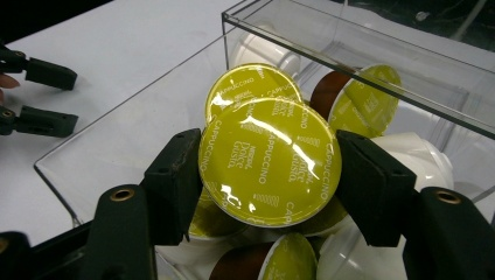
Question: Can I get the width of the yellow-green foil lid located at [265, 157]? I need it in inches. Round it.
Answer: 2 in.

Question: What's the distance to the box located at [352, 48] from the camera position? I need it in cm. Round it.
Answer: 15 cm.

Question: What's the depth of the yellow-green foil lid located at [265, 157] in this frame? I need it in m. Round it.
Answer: 0.08 m.

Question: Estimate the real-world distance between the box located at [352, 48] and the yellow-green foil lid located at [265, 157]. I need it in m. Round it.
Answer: 0.11 m.

